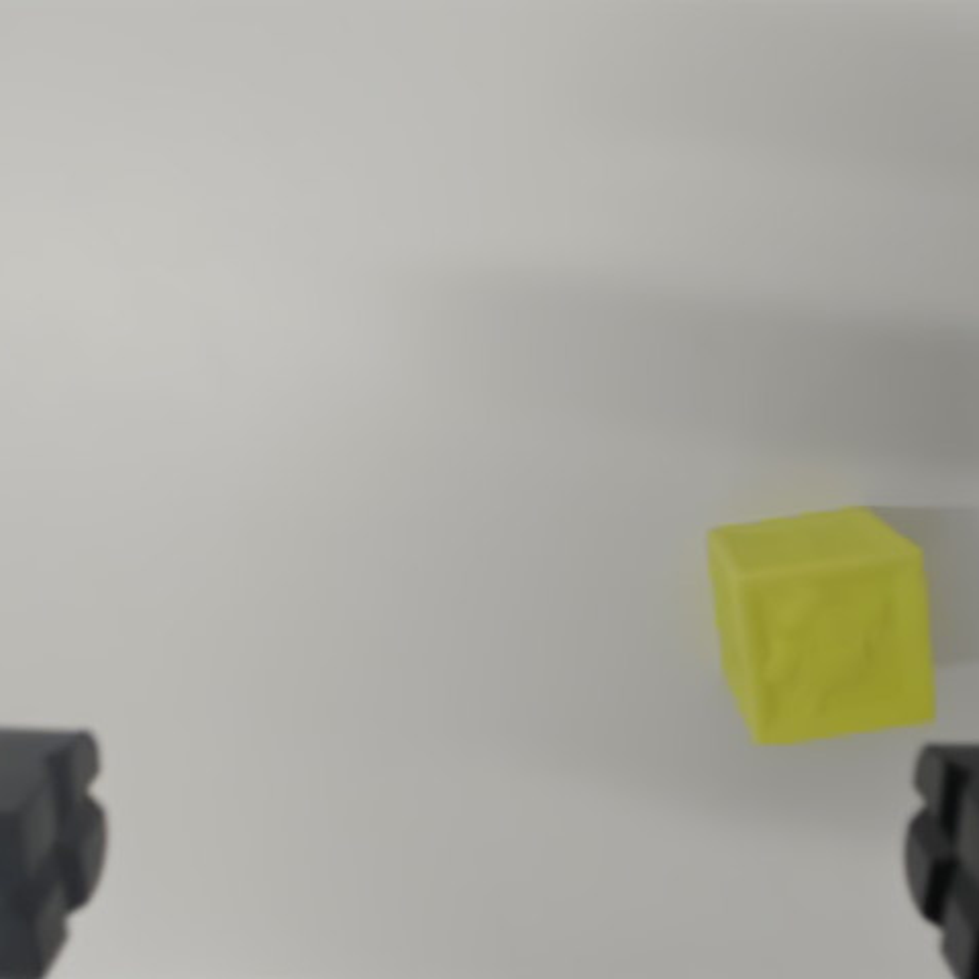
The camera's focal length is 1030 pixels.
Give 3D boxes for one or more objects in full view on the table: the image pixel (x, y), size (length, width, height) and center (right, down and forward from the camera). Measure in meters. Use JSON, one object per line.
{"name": "yellow cube", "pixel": [822, 619], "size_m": [0.060, 0.059, 0.049], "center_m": [0.102, 0.041, 0.328]}

